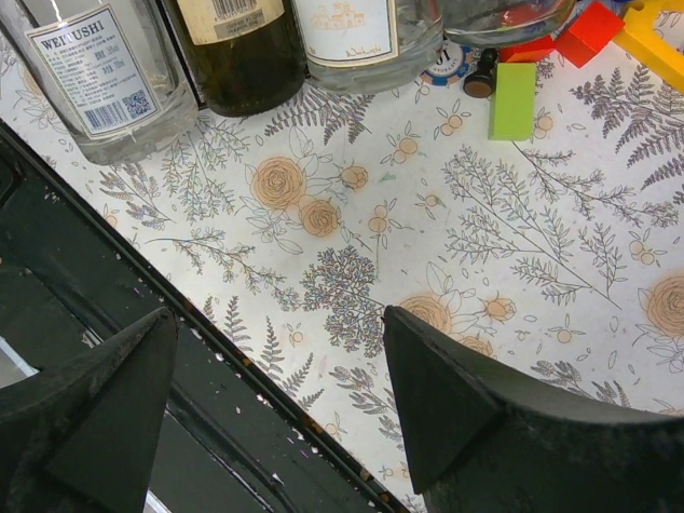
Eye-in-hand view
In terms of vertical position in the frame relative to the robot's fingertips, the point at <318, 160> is further up.
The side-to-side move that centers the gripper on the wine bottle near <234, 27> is 0.027 m left.
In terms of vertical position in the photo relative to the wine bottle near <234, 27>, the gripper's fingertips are further down.
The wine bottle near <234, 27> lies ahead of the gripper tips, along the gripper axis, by 0.192 m.
